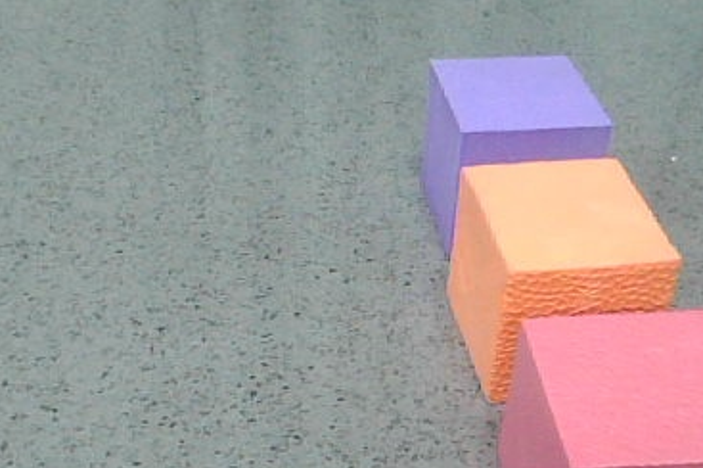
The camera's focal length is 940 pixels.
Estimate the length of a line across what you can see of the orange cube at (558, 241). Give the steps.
Physical size ≈ 8.1 cm
Opposite edges: (450, 303), (642, 195)
Apparent size = √((642 - 450)² + (303 - 195)²) = 220 px
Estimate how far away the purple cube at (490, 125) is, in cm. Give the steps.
Physical size ≈ 7.7 cm
Opposite edges: (422, 168), (577, 72)
Apparent size = √((577 - 422)² + (168 - 72)²) = 182 px
Distance from the camera = focal length · physical size / apparent size = 940 · 7.7 / 182 = 39.8 cm
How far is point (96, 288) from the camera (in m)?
0.366
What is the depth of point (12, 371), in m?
0.330
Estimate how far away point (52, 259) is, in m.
0.377
